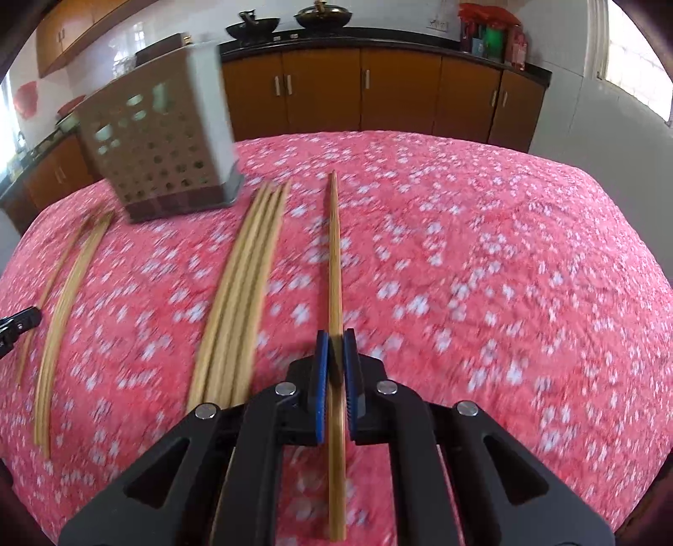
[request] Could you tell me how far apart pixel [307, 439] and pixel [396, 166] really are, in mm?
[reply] My estimate is 249 mm.
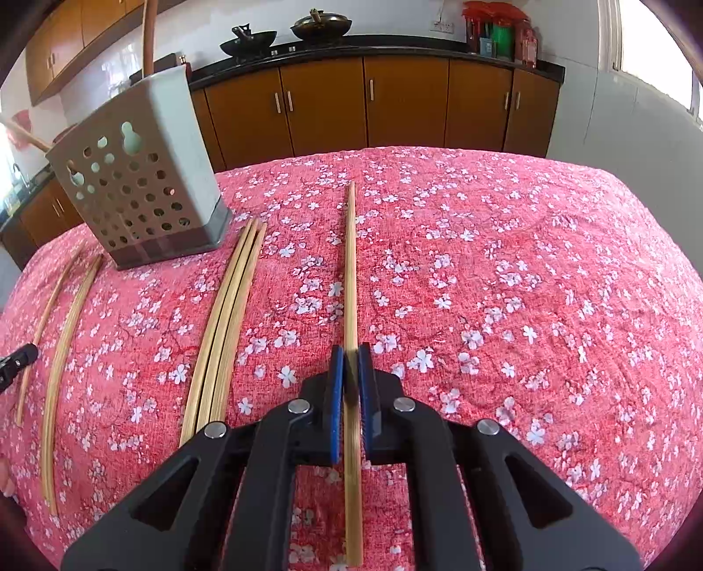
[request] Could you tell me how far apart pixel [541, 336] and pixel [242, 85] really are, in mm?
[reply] My estimate is 1387 mm.
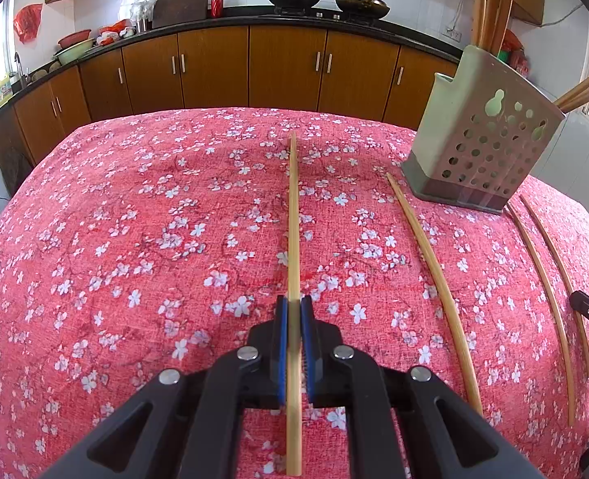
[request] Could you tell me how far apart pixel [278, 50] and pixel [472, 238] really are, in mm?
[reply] My estimate is 1259 mm.
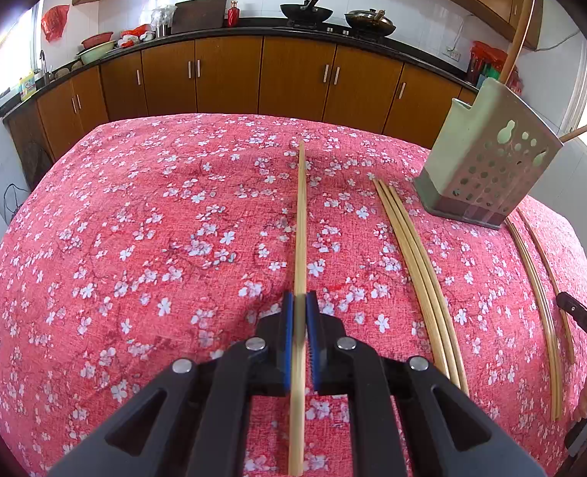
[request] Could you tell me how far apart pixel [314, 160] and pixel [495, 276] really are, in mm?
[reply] My estimate is 211 mm.
